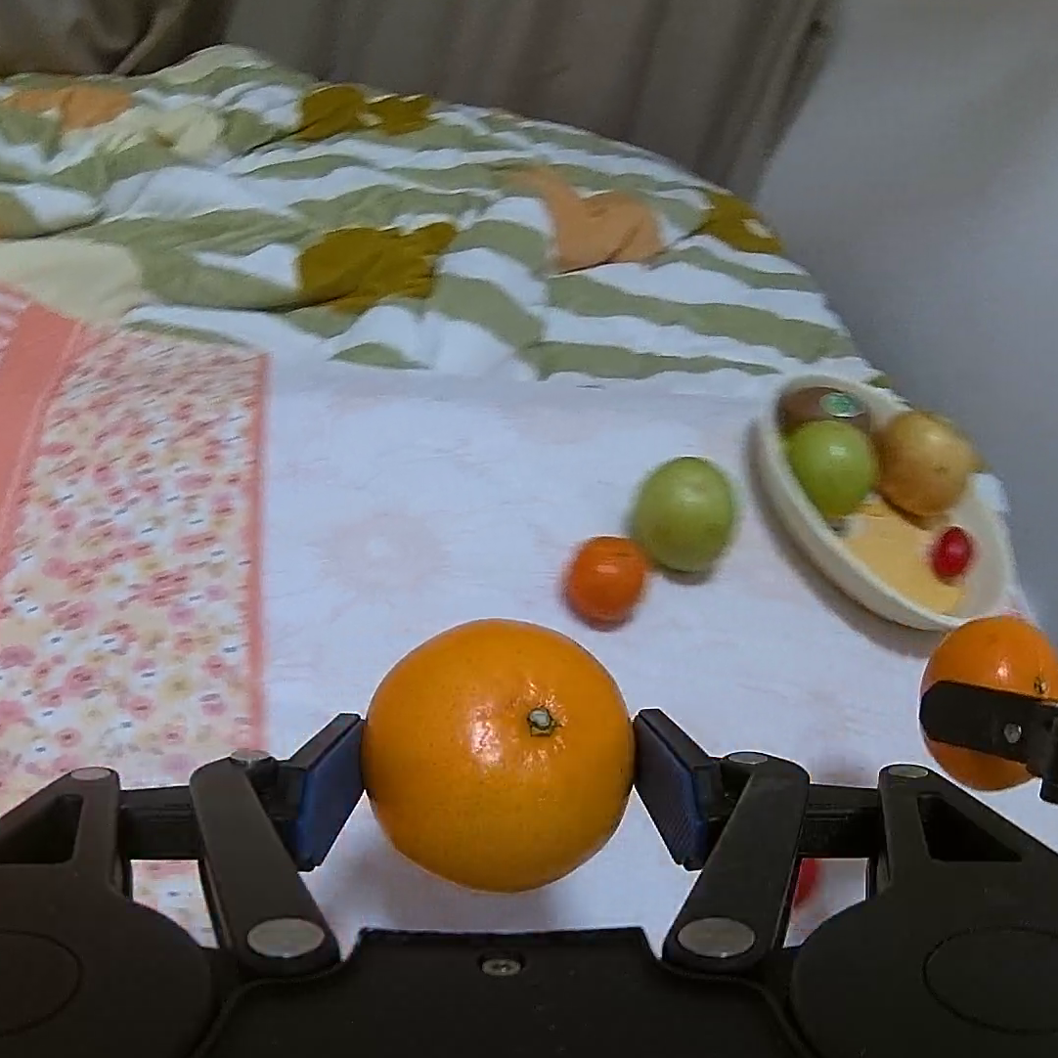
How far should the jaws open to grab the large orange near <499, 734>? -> approx. 0.052 m
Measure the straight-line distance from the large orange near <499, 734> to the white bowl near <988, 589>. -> approx. 0.399 m
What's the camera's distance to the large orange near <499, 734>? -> approx. 0.129 m
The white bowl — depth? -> approx. 0.386 m
